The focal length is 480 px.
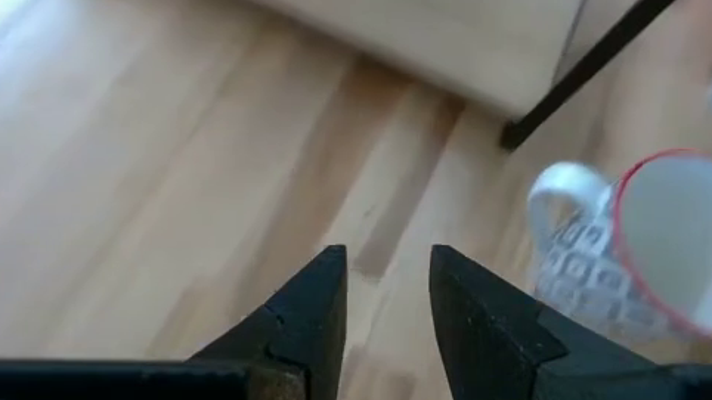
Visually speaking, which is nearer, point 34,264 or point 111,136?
point 34,264

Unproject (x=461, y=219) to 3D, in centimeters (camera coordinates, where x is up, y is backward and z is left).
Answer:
(-1.3, -31.8, -7.0)

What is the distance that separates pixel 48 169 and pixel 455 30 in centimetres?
28.0

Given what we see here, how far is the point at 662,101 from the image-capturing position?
1.207 ft

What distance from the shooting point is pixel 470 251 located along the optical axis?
1.021 feet

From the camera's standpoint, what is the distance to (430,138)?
336mm

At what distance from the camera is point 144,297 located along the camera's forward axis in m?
0.281

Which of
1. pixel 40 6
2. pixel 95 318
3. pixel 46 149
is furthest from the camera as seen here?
pixel 40 6

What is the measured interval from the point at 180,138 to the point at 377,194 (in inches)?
5.37

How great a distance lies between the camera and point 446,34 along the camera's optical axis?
12.39 inches

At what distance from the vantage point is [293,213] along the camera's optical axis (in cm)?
30.8

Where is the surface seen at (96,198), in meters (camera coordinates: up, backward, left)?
(0.001, -0.298, 0.163)

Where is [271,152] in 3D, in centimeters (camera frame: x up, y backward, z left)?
(3.2, -32.1, 5.7)

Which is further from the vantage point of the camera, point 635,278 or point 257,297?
point 257,297

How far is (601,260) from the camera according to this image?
0.218 meters

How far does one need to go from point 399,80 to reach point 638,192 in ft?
0.599

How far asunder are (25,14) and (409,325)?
1.138 ft

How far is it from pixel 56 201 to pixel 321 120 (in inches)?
6.94

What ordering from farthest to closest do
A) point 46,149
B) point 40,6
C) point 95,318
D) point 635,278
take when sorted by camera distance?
point 40,6 → point 46,149 → point 95,318 → point 635,278

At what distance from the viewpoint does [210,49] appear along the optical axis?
34.2cm

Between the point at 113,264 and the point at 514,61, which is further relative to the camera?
the point at 514,61

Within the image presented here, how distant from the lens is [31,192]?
29.5 centimetres

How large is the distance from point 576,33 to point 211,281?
33.7 centimetres
